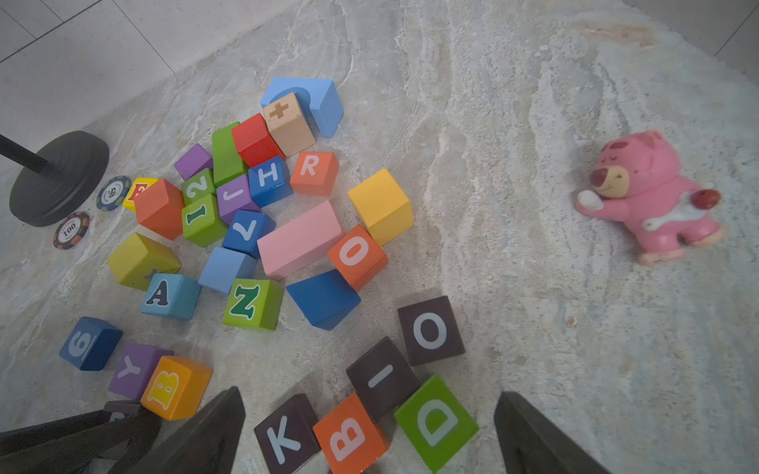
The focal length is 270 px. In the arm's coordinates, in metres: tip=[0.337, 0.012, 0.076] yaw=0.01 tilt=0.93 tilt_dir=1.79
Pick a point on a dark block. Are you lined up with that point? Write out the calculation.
Dark block: at (383, 379)
Spot straight below the gripper: (394, 398)
Gap right in the picture ≈ -0.005 m
Gap up in the picture ≈ 0.008 m
Picture right, in the arm's axes = (cos(yaw), sin(yaw)) = (cos(0.01), sin(0.01)) = (1.000, 0.010)
Picture up, in the arm's axes = (-sin(yaw), cos(yaw)) = (-0.010, 1.000)
Move = gap right · picture right + gap up · picture up = -0.005 · (1.000, 0.010) + 0.008 · (-0.010, 1.000) = (-0.005, 0.008) m
Target = tip + move = (0.337, 0.012) + (-0.005, 0.008) = (0.332, 0.020) m
Length of the move = √((-0.005)² + 0.008²) = 0.009 m
Lined up (within 0.02 m)? 0.009 < 0.02, so yes
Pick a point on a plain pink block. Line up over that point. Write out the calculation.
Plain pink block: at (291, 247)
Spot straight below the gripper: (394, 398)
Gap right in the picture ≈ -0.069 m
Gap up in the picture ≈ 0.087 m
Picture right, in the arm's axes = (cos(yaw), sin(yaw)) = (cos(0.01), sin(0.01)) = (1.000, 0.010)
Picture up, in the arm's axes = (-sin(yaw), cos(yaw)) = (-0.010, 1.000)
Move = gap right · picture right + gap up · picture up = -0.069 · (1.000, 0.010) + 0.087 · (-0.010, 1.000) = (-0.070, 0.086) m
Target = tip + move = (0.337, 0.012) + (-0.070, 0.086) = (0.267, 0.098) m
Length of the move = √((-0.070)² + 0.086²) = 0.111 m
Lined up to begin with (within 0.02 m)? 0.111 ≥ 0.02, so no
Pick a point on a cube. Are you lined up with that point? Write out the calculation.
Cube: at (88, 348)
Spot straight below the gripper: (394, 398)
Gap right in the picture ≈ -0.231 m
Gap up in the picture ≈ 0.027 m
Picture right, in the arm's axes = (cos(yaw), sin(yaw)) = (cos(0.01), sin(0.01)) = (1.000, 0.010)
Picture up, in the arm's axes = (-sin(yaw), cos(yaw)) = (-0.010, 1.000)
Move = gap right · picture right + gap up · picture up = -0.231 · (1.000, 0.010) + 0.027 · (-0.010, 1.000) = (-0.231, 0.025) m
Target = tip + move = (0.337, 0.012) + (-0.231, 0.025) = (0.106, 0.037) m
Length of the move = √((-0.231)² + 0.025²) = 0.232 m
Lined up (within 0.02 m)? 0.232 ≥ 0.02, so no
